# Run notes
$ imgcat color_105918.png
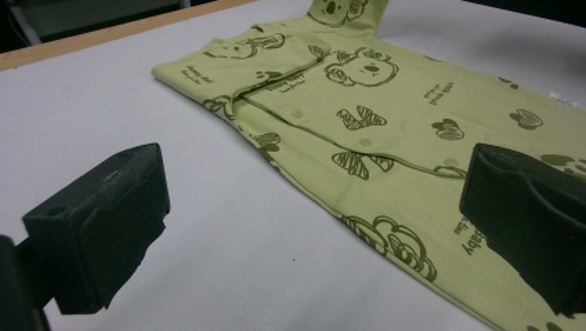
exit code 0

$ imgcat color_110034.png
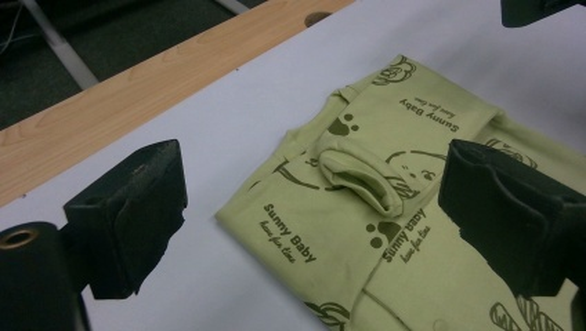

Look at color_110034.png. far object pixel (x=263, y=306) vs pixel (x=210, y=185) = Pixel (x=210, y=185)
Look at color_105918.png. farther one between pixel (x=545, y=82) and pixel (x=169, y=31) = Pixel (x=169, y=31)
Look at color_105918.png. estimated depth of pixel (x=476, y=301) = 14.9 cm
